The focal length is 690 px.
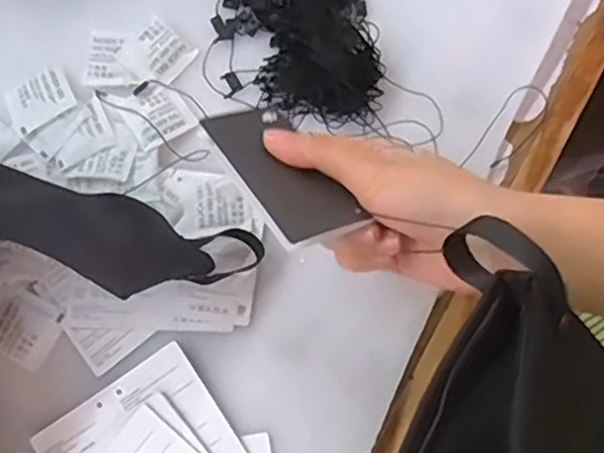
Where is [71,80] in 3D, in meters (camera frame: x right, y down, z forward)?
(-0.147, -0.093, 0.437)

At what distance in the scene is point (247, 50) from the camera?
1.447ft

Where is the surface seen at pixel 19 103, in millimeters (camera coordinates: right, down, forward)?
(-179, -78, 435)

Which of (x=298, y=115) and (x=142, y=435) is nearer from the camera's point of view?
(x=142, y=435)

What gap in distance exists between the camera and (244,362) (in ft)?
1.318

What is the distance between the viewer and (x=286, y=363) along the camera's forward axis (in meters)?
0.402

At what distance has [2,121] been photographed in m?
0.432

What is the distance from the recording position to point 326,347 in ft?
1.324

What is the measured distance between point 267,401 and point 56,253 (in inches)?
5.75

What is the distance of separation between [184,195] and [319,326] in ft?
0.373

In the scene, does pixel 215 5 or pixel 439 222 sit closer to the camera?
pixel 439 222

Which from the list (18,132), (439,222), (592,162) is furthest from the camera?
(592,162)

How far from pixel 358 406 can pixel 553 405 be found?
152 millimetres

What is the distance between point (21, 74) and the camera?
44.2cm

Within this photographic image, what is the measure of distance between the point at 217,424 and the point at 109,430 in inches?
2.45

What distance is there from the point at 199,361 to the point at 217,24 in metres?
0.214

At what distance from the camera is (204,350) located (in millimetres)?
403

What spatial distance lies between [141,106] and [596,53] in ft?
0.951

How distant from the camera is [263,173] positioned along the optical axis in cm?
32.7

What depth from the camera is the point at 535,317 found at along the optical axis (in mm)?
256

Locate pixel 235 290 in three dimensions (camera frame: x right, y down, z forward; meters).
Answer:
(-0.040, 0.038, 0.412)

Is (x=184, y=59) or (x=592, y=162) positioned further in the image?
(x=592, y=162)

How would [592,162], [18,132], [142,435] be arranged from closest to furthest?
[142,435]
[18,132]
[592,162]
